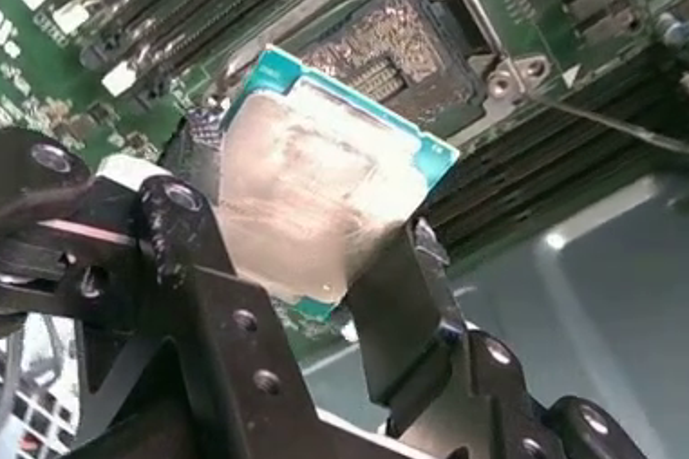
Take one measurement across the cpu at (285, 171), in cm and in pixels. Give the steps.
Real size ~ 4.1 cm
Edges: (223, 131), (385, 236)
Apparent size = sqrt((385 - 223)**2 + (236 - 131)**2) = 193 px
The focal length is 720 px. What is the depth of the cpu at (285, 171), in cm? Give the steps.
Depth = focal length * real size / apparent size = 720 * 4.1 / 193 = 15.3 cm
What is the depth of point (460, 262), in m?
0.287
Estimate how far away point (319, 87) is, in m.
0.136
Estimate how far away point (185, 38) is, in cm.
23.5
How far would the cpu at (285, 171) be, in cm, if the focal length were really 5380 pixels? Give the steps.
Depth = focal length * real size / apparent size = 5380 * 4.1 / 193 = 114.3 cm
